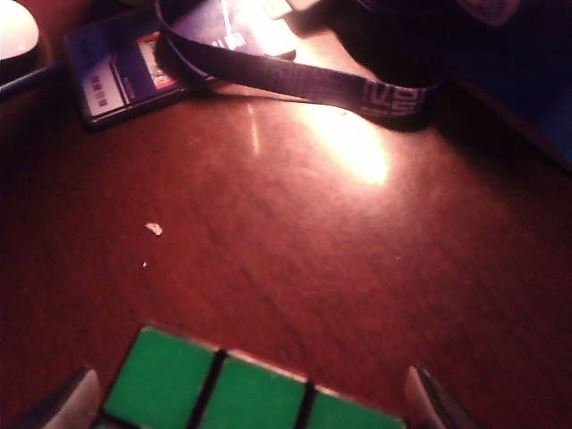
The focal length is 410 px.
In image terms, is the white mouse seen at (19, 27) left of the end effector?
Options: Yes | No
Yes
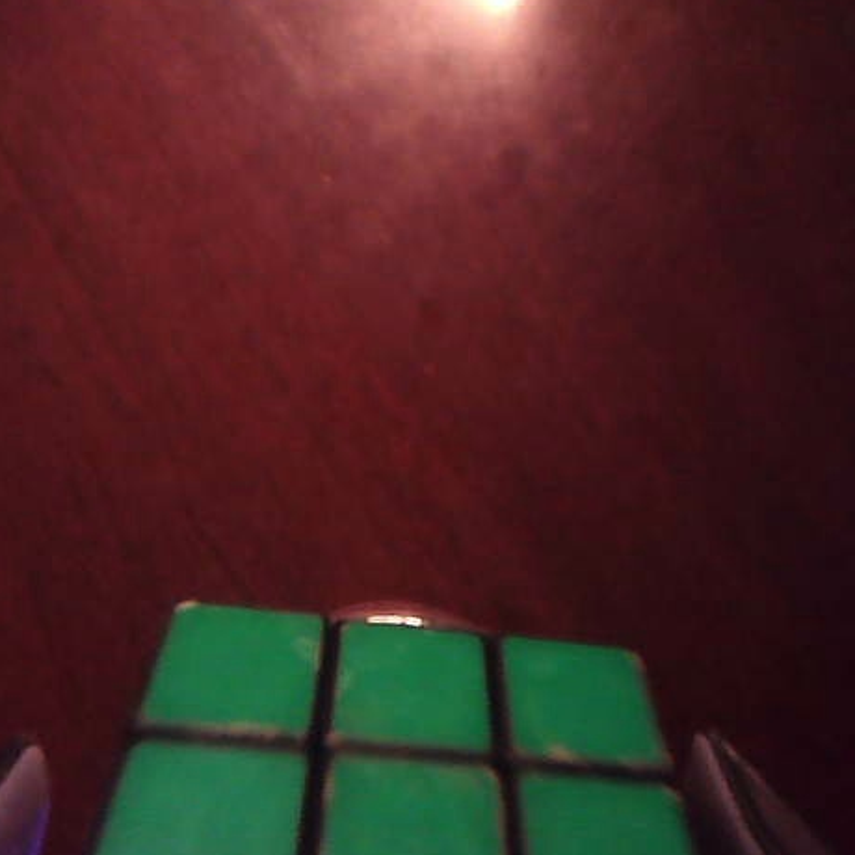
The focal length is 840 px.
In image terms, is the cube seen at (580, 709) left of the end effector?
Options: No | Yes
No
